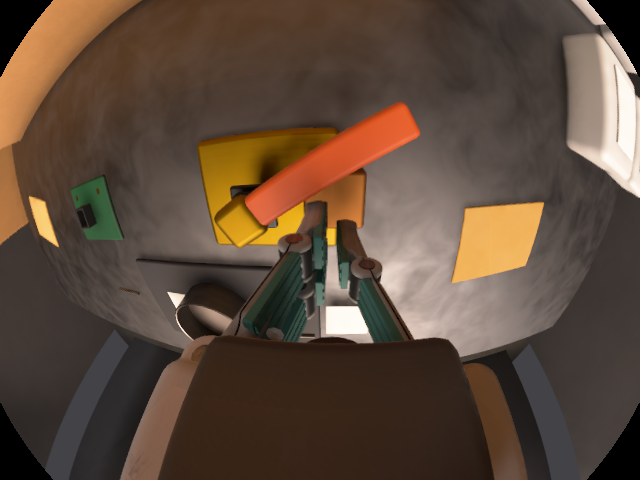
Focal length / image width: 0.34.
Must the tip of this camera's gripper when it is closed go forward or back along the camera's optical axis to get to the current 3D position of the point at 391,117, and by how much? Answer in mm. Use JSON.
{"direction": "back", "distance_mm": 39}

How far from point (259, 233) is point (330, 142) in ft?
0.223

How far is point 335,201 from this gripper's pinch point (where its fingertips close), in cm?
4.2

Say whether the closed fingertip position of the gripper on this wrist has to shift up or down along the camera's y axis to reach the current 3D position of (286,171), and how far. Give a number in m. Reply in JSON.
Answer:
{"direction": "up", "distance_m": 0.039}

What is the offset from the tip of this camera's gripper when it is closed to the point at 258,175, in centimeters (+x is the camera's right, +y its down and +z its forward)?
(-6.0, -5.8, 4.1)

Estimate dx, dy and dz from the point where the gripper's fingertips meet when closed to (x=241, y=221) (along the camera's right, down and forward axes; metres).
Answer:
(-0.055, -0.014, -0.008)

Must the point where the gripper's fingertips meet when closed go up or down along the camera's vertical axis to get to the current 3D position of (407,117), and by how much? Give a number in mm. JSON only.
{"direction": "up", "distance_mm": 65}

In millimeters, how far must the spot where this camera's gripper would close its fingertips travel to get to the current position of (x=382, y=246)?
97

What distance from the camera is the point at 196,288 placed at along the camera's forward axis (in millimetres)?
229

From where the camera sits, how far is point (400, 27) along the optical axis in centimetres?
10.8

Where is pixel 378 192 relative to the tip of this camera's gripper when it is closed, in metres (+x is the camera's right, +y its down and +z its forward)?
(0.045, -0.045, 0.052)

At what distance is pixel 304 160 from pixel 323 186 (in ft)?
0.058

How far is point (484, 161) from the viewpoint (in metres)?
0.159

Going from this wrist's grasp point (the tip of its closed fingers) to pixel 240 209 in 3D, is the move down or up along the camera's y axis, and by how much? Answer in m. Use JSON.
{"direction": "up", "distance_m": 0.021}

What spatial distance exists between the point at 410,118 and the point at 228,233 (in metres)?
0.126

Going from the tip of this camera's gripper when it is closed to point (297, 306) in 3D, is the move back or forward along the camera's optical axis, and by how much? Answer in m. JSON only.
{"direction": "back", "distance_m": 0.039}

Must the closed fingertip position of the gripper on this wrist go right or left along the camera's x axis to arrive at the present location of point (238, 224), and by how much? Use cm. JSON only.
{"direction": "left", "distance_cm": 5.7}

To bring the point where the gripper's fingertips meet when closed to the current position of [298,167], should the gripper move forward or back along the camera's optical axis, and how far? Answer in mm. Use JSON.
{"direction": "back", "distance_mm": 23}

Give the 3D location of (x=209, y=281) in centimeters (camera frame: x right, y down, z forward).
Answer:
(-13.5, 5.1, 23.7)

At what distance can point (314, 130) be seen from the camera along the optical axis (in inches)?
6.10
